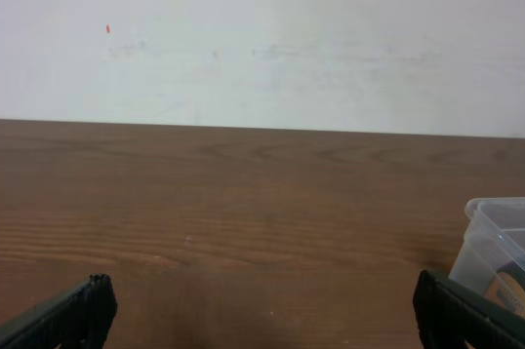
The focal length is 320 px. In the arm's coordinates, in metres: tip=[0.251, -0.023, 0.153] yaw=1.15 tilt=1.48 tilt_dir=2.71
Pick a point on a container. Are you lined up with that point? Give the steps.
Container: pixel (511, 219)
Where the gripper would land if lowered vertically: below the picture
Error right in the picture: about 0.233 m
Error up in the picture: about 0.155 m
Picture right, in the arm's axes = (cos(yaw), sin(yaw)) = (cos(1.15), sin(1.15)) = (0.408, 0.913)
Picture up, in the arm's axes = (-sin(yaw), cos(yaw)) = (-0.913, 0.408)
Move = error right * picture right + error up * picture up = 0.233 * (0.408, 0.913) + 0.155 * (-0.913, 0.408) = (-0.046, 0.276) m
Goal = tip + move = (0.251, -0.023) + (-0.046, 0.276) = (0.205, 0.253) m
Length of the move = sqrt((-0.046)^2 + 0.276^2) = 0.280 m
Lined up (within 0.02 m)? 0.280 >= 0.02, so no
